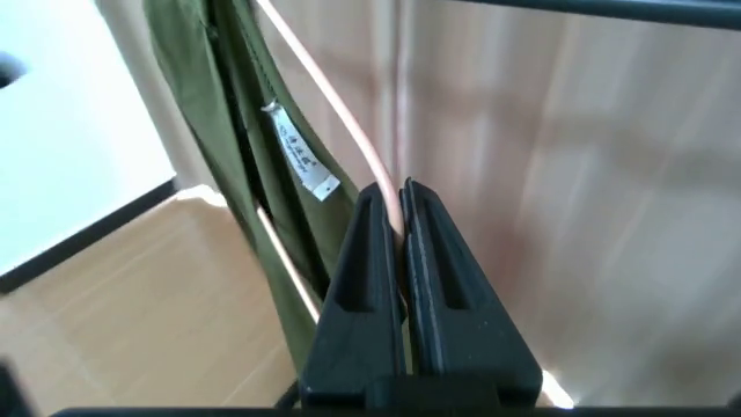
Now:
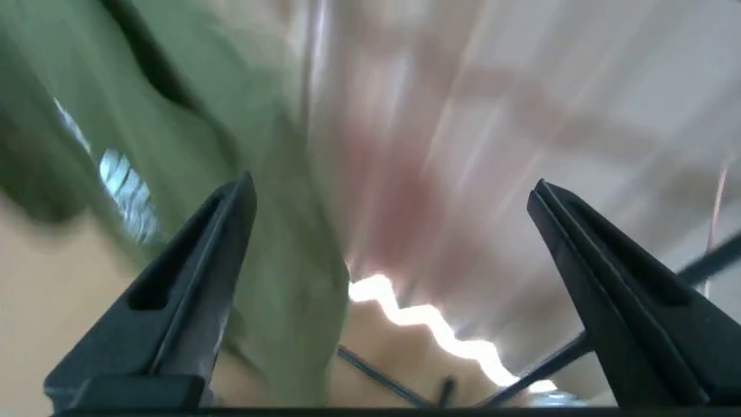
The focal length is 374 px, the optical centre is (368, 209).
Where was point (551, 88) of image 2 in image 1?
[647, 127]
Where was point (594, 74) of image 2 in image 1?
[696, 107]
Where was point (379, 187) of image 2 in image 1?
[473, 243]
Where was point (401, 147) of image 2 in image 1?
[491, 203]
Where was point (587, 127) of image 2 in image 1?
[700, 162]
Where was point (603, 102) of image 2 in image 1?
[715, 133]
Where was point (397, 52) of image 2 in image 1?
[477, 115]
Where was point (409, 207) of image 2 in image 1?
[507, 262]
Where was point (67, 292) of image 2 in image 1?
[200, 353]
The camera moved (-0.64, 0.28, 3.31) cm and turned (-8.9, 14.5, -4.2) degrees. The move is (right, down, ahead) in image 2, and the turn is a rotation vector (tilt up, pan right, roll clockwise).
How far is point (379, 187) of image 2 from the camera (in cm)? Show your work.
In image 1: (473, 243)
Lens distortion: small
Corrected for the turn = (473, 243) rotated by (8.9, -14.5, 4.2) degrees = (375, 188)
Shift in x = 375 - 379 = -4 px, too small to triangulate
Estimated depth ≈ 86.0 cm
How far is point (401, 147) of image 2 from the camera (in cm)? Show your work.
In image 1: (491, 203)
Lens distortion: small
Corrected for the turn = (491, 203) rotated by (8.9, -14.5, 4.2) degrees = (395, 151)
Shift in x = 395 - 401 = -6 px, too small to triangulate
Estimated depth ≈ 75.1 cm
